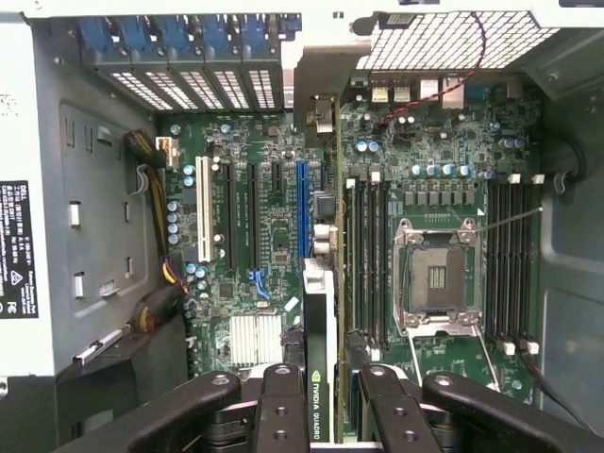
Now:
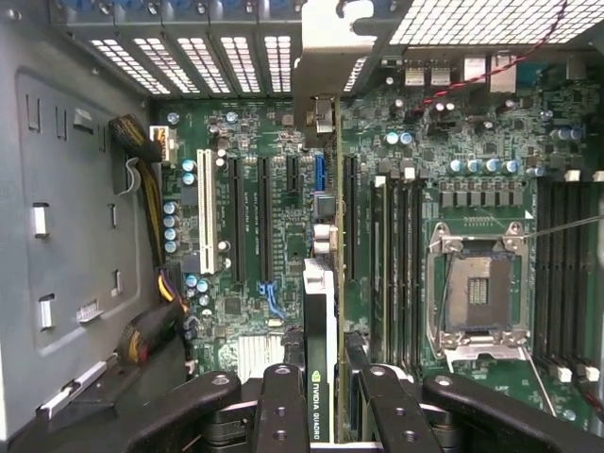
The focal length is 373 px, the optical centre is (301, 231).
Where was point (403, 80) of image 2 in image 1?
[370, 98]
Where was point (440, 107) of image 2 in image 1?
[402, 120]
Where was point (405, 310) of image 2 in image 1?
[374, 294]
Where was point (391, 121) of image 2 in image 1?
[361, 131]
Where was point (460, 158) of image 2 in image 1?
[420, 163]
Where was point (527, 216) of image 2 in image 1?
[479, 213]
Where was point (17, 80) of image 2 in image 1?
[60, 109]
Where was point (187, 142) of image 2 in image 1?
[187, 149]
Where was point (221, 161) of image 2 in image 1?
[216, 166]
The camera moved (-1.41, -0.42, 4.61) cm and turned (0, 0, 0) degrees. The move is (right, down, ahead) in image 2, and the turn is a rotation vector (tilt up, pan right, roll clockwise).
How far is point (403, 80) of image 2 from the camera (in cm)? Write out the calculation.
Same point in image 1: (370, 98)
Lens distortion: small
With the camera's turn undone = (370, 98) rotated by (0, 0, 0) degrees = (370, 98)
Parallax in x = 370 − 403 = -33 px
Pixels from centre = 370 − 301 = 69 px
Depth = (focal length × move right − pixels from centre × move ahead) ÷ parallax = (373 × (-1.41) − 69 × 4.61) ÷ (-33) = (-525.93 − 318.09) ÷ (-33) = -844.02 ÷ (-33) = 25.6 cm
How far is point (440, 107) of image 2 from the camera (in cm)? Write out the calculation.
Same point in image 1: (402, 120)
Lens distortion: small
With the camera's turn undone = (402, 120) rotated by (0, 0, 0) degrees = (402, 120)
Parallax in x = 402 − 440 = -38 px
Pixels from centre = 402 − 301 = 101 px
Depth = (focal length × move right − pixels from centre × move ahead) ÷ parallax = (373 × (-1.41) − 101 × 4.61) ÷ (-38) = (-525.93 − 465.61) ÷ (-38) = -991.54 ÷ (-38) = 26.1 cm
